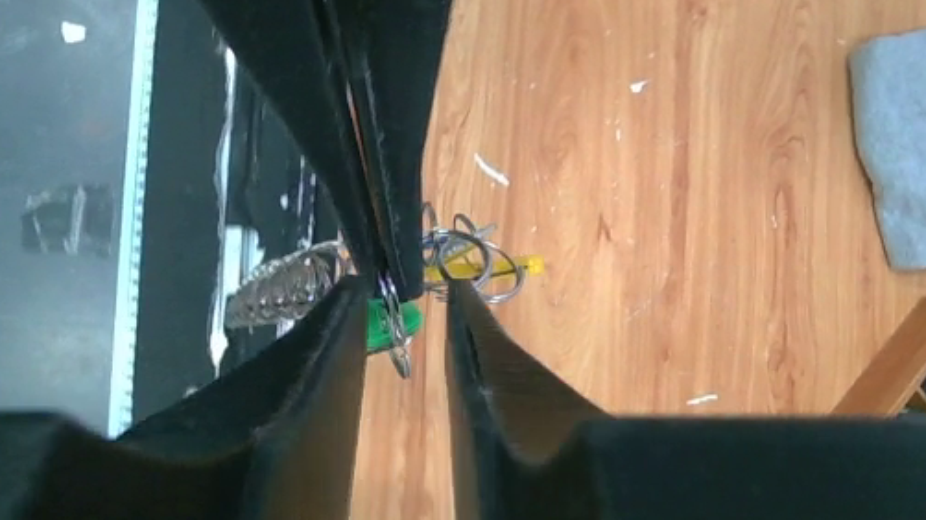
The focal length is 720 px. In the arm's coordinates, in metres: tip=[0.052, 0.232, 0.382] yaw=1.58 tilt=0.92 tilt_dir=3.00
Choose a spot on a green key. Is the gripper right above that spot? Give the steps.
Green key: at (390, 316)
Spot straight below the gripper: (396, 292)
Error right in the image: about 0.000 m
Error up in the image: about -0.006 m
Image right, in the arm's axes = (cos(yaw), sin(yaw)) = (cos(1.58), sin(1.58)) = (-0.009, 1.000)
Image up, in the arm's axes = (-sin(yaw), cos(yaw)) = (-1.000, -0.009)
Move = error right * image right + error up * image up = 0.000 * (-0.009, 1.000) + (-0.006) * (-1.000, -0.009) = (0.006, 0.000) m
Goal = tip + move = (0.052, 0.232) + (0.006, 0.000) = (0.058, 0.232) m
Distance to move = sqrt(0.006^2 + 0.000^2) = 0.006 m
Lined up (within 0.02 m)? 0.006 < 0.02, so yes
